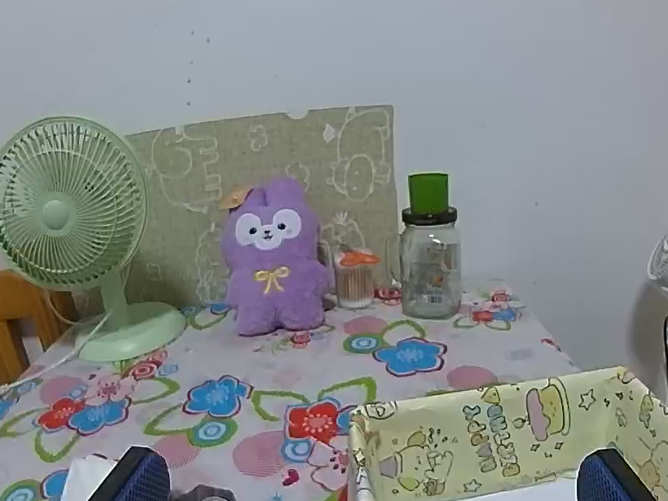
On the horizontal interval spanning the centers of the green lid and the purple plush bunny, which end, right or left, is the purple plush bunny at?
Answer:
Left.
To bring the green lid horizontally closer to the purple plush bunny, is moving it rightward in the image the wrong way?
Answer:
Yes.
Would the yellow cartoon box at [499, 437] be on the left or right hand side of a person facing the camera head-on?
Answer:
Left.
